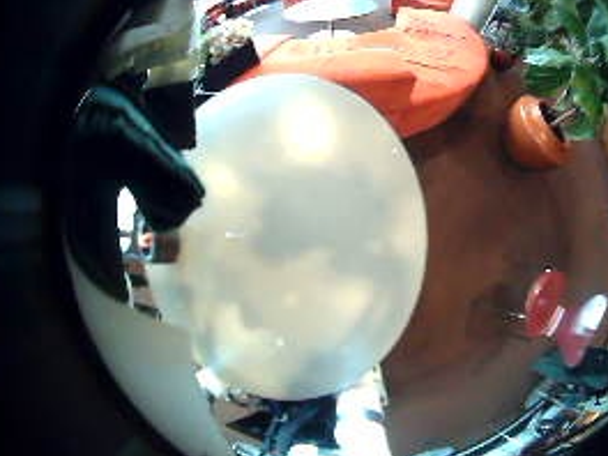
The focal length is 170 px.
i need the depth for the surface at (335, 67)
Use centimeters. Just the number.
51.9
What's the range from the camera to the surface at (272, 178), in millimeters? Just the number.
390
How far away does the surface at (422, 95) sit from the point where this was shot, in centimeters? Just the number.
61.0
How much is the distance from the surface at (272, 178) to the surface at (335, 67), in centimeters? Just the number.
56.1
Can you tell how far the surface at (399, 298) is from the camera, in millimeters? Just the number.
294
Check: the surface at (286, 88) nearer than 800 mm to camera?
Yes.
